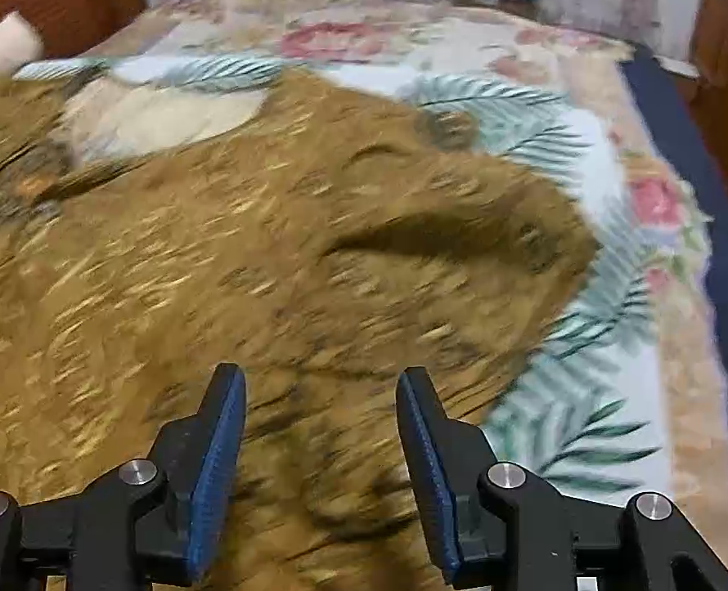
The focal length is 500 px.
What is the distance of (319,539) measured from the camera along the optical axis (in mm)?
139

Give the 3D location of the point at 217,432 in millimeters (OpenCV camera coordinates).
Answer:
(-27, 26, 89)

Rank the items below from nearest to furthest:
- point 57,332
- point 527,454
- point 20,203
point 527,454
point 57,332
point 20,203

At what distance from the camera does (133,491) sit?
7.0 centimetres

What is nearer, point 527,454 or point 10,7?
point 527,454

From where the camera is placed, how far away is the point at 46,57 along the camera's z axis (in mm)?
1002

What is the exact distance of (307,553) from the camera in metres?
0.136

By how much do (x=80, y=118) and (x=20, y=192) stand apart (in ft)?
0.304

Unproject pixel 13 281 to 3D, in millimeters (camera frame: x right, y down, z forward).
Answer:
(-176, -3, 211)

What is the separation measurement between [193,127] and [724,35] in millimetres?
1995

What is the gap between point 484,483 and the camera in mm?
77

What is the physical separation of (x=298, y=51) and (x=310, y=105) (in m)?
0.874

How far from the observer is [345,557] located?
137 millimetres

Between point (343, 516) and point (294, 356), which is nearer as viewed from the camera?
point (343, 516)

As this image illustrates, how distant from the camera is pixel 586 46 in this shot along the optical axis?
1128 millimetres

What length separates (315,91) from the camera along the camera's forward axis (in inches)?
12.49

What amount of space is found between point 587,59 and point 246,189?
114.9cm

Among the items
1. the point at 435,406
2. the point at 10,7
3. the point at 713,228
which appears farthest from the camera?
the point at 10,7

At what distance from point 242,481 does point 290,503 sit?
0.017 metres

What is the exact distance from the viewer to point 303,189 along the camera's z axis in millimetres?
264

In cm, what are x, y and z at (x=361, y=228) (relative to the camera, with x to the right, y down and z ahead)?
(-0.1, -2.9, 21.5)

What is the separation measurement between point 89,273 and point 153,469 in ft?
0.576

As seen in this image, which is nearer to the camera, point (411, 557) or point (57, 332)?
point (411, 557)
